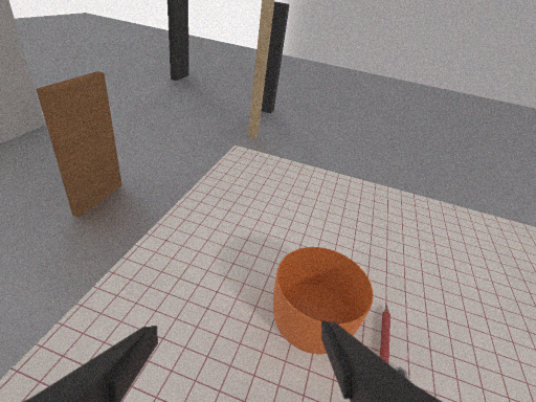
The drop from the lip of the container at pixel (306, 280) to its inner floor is 5 cm.
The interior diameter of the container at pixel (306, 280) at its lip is 8 cm.
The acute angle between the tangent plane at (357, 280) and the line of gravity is 2°.
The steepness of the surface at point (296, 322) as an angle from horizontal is 88°.
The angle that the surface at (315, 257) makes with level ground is 89°.
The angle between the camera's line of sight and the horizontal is 36°.
